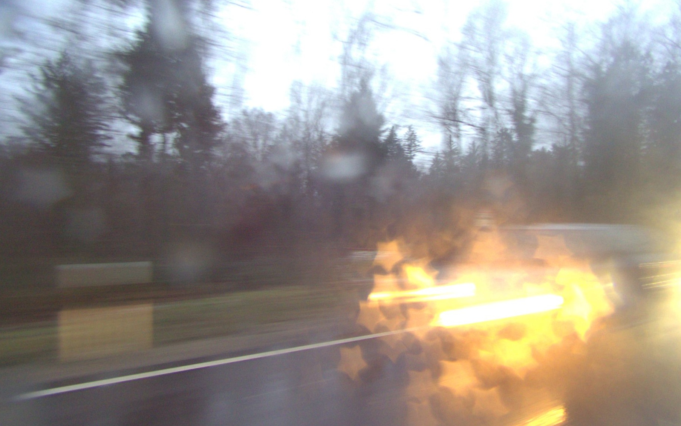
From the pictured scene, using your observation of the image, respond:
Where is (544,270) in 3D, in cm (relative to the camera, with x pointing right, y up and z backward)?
(272, -73, -490)

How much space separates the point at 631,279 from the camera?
16.3 ft

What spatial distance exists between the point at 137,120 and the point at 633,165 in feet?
88.0

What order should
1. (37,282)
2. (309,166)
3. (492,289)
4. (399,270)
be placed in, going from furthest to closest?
(309,166)
(399,270)
(37,282)
(492,289)

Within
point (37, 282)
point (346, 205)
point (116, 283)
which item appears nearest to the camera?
point (37, 282)

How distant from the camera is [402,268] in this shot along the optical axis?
1768 centimetres

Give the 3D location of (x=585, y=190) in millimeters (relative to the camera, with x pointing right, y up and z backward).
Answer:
(14754, 1298, -22084)

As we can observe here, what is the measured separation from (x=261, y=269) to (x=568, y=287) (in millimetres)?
7204

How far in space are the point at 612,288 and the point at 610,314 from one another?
12.7 inches

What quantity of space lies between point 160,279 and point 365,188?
125 feet

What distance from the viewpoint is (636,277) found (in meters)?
4.99

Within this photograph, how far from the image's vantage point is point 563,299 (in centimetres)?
458

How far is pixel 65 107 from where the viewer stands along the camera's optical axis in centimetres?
1232

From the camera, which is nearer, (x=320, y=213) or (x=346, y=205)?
(x=320, y=213)

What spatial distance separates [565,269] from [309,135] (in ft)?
46.3

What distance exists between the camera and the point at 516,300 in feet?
15.9

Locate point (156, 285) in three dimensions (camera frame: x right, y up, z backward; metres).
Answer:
(-4.34, -1.64, -8.84)

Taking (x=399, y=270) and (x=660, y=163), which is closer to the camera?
(x=399, y=270)

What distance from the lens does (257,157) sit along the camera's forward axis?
620 inches

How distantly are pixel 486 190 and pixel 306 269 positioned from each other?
14.7m

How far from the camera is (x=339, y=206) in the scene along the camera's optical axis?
2655 cm

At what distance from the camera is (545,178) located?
2434cm

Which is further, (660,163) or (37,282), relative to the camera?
(660,163)
